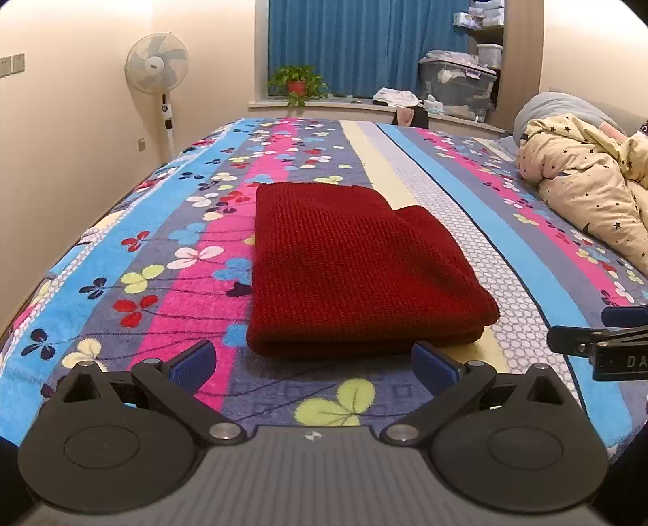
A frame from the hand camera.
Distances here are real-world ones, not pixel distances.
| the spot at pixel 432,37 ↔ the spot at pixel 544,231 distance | 252 cm |
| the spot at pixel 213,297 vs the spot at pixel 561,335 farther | The spot at pixel 213,297 |
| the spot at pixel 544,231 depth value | 59 cm |
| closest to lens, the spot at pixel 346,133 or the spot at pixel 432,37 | The spot at pixel 346,133 |
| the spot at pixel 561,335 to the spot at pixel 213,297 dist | 36 cm |
